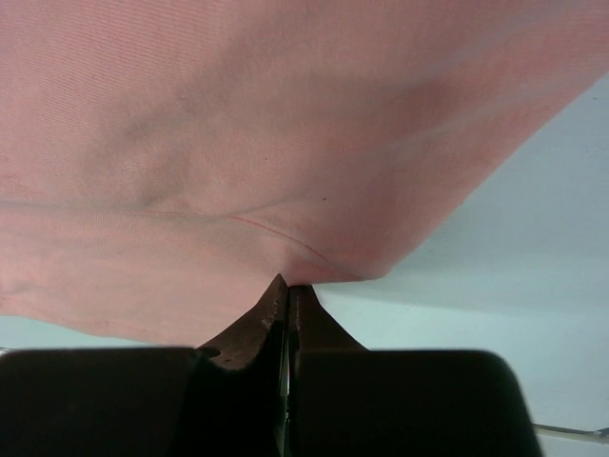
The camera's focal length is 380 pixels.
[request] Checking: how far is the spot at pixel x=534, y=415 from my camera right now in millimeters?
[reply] 289 mm.
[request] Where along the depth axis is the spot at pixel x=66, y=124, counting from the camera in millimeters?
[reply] 99 mm.
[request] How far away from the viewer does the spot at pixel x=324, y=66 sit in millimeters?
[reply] 78 mm.
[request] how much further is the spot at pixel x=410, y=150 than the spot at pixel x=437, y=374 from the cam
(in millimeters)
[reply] 60 mm.
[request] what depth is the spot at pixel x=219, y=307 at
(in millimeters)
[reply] 181 mm.
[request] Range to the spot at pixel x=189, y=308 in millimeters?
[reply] 188 mm.
